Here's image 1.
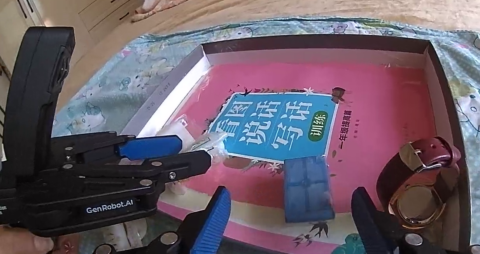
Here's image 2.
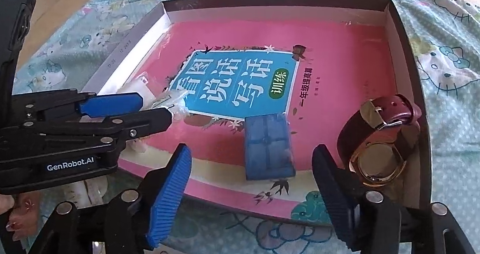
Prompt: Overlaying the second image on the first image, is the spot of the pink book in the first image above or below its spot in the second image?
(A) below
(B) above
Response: A

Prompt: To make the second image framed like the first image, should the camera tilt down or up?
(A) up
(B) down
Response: A

